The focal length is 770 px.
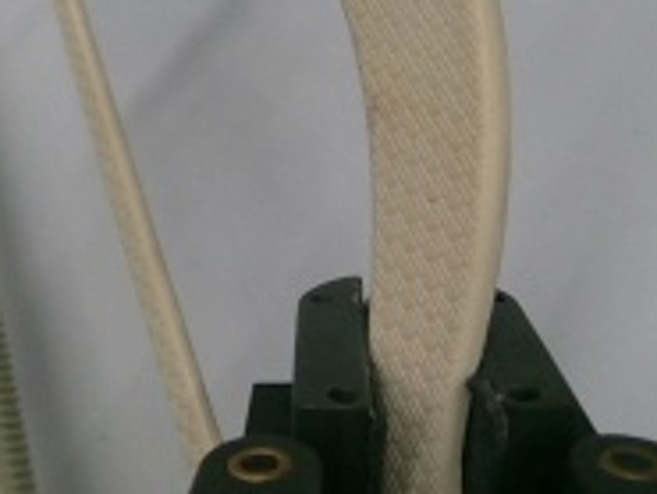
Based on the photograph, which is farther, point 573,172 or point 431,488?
point 573,172

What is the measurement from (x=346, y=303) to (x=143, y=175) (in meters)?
0.103

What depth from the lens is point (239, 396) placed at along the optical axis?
0.524 feet

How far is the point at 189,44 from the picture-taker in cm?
20.4

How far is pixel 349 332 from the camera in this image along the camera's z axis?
3.56 inches

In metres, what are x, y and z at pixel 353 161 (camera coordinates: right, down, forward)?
(0.006, -0.020, 0.183)

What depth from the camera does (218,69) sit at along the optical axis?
0.655 ft

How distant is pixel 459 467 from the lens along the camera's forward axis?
3.16 inches

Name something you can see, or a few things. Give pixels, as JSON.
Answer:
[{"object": "hanger", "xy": [427, 101]}]

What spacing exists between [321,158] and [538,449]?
0.394 ft

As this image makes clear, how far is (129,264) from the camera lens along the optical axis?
0.176 m

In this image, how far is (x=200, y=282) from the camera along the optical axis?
173mm

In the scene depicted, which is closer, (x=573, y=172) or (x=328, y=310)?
(x=328, y=310)

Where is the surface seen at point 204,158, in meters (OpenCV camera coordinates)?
(-0.030, -0.021, 0.188)

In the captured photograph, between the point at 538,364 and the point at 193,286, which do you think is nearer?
the point at 538,364

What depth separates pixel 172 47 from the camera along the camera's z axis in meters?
0.204

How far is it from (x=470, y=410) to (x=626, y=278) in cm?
9.6

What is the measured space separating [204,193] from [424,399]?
11.2 cm
